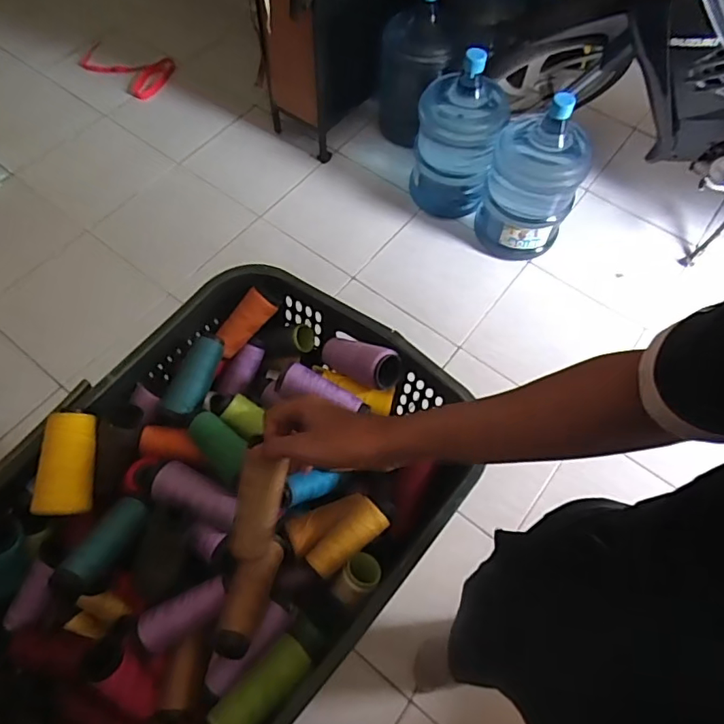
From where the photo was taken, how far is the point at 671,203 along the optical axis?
1.767 meters

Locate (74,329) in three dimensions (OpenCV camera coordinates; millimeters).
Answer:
(-815, -92, 1503)

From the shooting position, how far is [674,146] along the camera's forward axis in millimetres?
1567

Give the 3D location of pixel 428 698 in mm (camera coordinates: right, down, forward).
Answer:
(141, 717, 1129)

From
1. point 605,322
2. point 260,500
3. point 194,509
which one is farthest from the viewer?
point 605,322

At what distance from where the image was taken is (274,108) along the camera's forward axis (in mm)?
1781

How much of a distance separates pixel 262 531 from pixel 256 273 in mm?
350

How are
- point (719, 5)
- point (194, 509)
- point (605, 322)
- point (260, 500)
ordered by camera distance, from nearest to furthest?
point (260, 500), point (194, 509), point (719, 5), point (605, 322)

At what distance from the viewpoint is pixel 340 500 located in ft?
2.017

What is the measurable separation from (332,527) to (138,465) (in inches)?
9.10

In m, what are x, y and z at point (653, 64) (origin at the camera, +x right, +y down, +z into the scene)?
(0.749, -0.764, 1.362)

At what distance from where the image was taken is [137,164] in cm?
170.3

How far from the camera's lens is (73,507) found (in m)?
0.547

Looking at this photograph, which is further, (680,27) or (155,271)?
(155,271)

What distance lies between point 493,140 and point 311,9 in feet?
1.941

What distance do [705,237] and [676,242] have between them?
0.086m

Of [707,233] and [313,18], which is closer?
[313,18]

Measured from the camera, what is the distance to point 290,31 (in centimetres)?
143.9

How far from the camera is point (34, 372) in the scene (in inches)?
57.15

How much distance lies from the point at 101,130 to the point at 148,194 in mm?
255

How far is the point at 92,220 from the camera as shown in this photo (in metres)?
1.698

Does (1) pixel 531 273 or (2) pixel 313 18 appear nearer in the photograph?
(2) pixel 313 18
